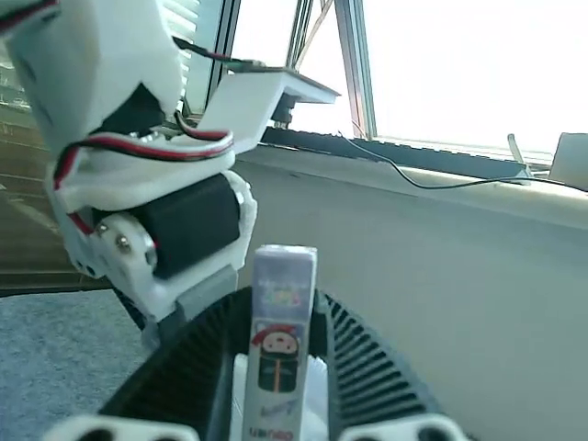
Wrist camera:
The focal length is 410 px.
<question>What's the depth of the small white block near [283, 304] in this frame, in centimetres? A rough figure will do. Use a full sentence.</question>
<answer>The small white block near [283, 304] has a depth from the camera of 11 centimetres.</answer>
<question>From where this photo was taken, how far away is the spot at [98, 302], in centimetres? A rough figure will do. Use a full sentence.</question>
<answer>The spot at [98, 302] has a depth from the camera of 60 centimetres.</answer>
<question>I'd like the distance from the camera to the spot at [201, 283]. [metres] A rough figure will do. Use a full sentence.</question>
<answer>From the viewpoint of this photo, the spot at [201, 283] is 0.15 metres away.</answer>
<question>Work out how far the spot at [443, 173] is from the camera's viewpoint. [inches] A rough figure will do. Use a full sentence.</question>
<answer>The spot at [443, 173] has a depth from the camera of 18 inches.</answer>
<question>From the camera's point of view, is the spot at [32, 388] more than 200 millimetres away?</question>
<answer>Yes.</answer>
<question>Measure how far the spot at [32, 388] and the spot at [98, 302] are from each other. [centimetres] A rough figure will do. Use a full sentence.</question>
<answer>The direct distance between the spot at [32, 388] and the spot at [98, 302] works out to 23 centimetres.</answer>
